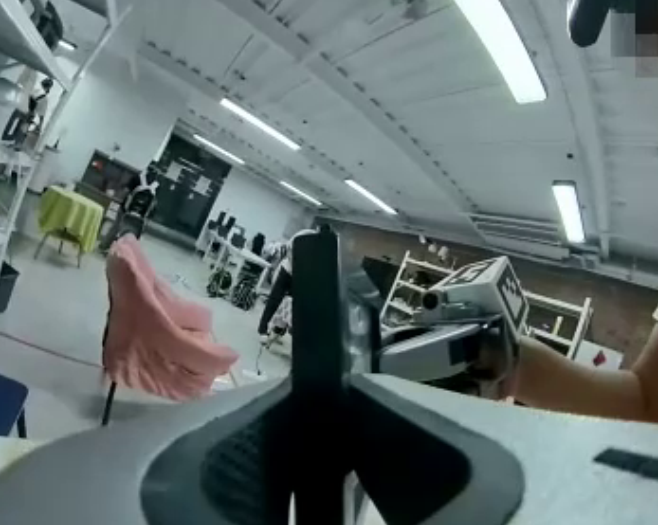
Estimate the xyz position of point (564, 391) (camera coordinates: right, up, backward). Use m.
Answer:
(0.263, -0.150, -0.261)

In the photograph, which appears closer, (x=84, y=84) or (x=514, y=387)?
(x=514, y=387)

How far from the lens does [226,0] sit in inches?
66.64

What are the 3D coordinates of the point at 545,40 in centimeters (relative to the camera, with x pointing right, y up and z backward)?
(131.6, 129.7, -119.2)

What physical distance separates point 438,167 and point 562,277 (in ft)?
8.04

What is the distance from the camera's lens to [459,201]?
388.4 cm

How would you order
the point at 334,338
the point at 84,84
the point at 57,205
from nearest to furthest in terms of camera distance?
1. the point at 334,338
2. the point at 57,205
3. the point at 84,84

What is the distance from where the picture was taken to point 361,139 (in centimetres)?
361.4

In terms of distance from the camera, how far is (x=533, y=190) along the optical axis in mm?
2913

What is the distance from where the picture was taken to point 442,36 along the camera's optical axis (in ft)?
5.19

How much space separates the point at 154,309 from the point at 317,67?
7.897ft

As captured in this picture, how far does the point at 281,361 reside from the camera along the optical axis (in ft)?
10.22

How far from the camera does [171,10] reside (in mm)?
2128

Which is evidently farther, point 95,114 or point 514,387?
point 95,114

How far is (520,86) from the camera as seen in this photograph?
1302mm

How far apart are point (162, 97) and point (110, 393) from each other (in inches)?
190.58

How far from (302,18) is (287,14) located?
0.14m

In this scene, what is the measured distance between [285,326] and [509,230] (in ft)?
10.91

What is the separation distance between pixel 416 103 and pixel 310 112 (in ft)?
5.01

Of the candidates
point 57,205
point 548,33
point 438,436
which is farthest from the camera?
point 57,205

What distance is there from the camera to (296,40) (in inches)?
82.49

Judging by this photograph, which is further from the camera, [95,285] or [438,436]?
[95,285]

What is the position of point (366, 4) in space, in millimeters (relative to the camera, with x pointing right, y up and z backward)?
(278, 1791, -1550)
